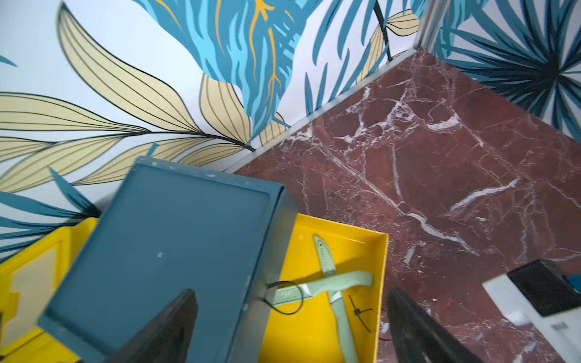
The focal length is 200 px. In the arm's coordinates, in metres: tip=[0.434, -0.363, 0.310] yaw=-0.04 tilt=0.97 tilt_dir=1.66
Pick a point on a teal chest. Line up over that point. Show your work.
Teal chest: pixel (176, 238)
Going straight down, the gripper lands at: (318, 295)
Error right in the picture ≈ -0.131 m
Error up in the picture ≈ 0.048 m
Picture right, in the arm's axes = (cos(yaw), sin(yaw)) = (cos(-0.04), sin(-0.04)) = (0.999, -0.040)
Picture up, in the arm's axes = (-sin(yaw), cos(yaw)) = (0.040, 0.999)
Move = error right · picture right + error up · picture up = -0.131 · (0.999, -0.040) + 0.048 · (0.040, 0.999) = (-0.129, 0.053) m
Target = tip + move = (0.434, -0.363) + (-0.129, 0.053) = (0.305, -0.310) m
Distance to move = √((-0.129)² + 0.053²) = 0.139 m
Already lined up (within 0.02 m)? 0.139 ≥ 0.02, so no
